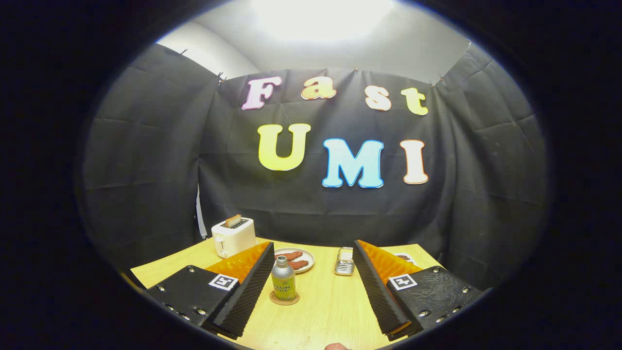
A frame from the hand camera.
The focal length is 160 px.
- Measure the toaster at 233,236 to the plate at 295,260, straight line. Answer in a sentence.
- As the crow flies, the toaster at 233,236 to the plate at 295,260 is 27.9 cm.
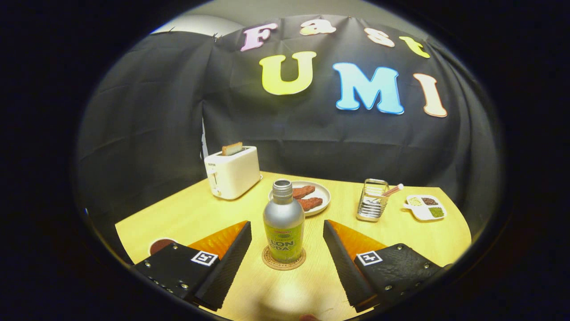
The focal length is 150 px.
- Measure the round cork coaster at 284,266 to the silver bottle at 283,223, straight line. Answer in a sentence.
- As the crow flies, the round cork coaster at 284,266 to the silver bottle at 283,223 is 14.7 cm.
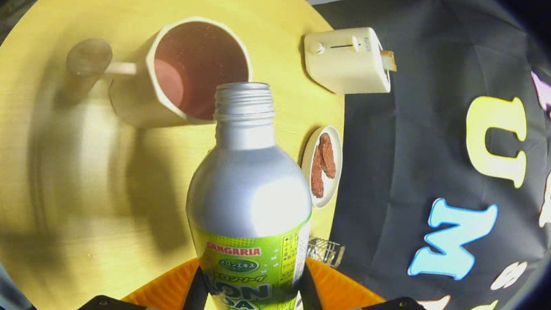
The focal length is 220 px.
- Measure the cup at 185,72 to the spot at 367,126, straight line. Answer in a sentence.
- As the crow flies, the cup at 185,72 to the spot at 367,126 is 65.6 cm.
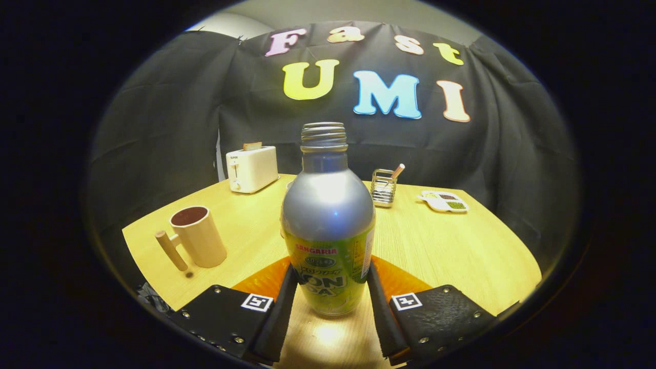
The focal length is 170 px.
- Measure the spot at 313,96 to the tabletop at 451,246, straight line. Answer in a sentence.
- As the crow flies, the spot at 313,96 to the tabletop at 451,246 is 90.8 cm.
